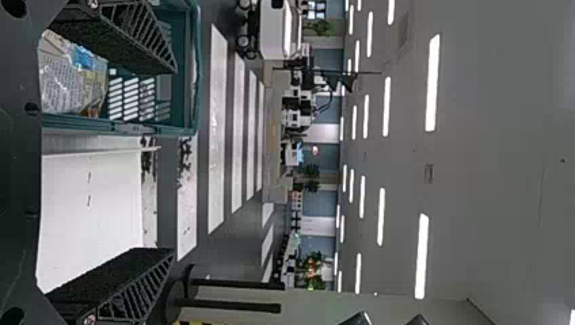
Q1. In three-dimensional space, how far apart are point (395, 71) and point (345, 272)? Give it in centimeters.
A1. Around 773 cm, point to point.

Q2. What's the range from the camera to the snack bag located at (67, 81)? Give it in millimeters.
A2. Around 344 mm.

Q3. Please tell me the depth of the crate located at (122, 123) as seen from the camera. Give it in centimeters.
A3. The camera is 29 cm from the crate located at (122, 123).

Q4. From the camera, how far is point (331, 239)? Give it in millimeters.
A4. It's 13160 mm away.

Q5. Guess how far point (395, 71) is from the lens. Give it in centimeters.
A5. Its depth is about 578 cm.

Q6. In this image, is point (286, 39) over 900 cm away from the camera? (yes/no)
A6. No.

